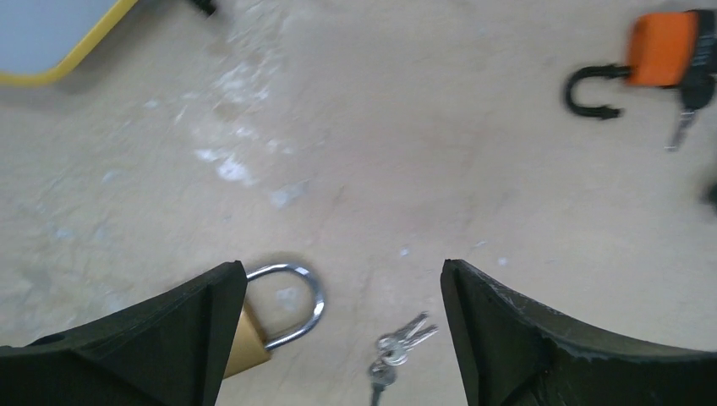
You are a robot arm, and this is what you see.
[request] Lateral offset direction of the padlock at pixel 249,354 relative to the TCP: left or right?
[reply] left
[request] how far forward along the gripper's pointing direction is the padlock at pixel 249,354 relative to the finger tips
(in inches) Leave out the unit.
[reply] 0.2
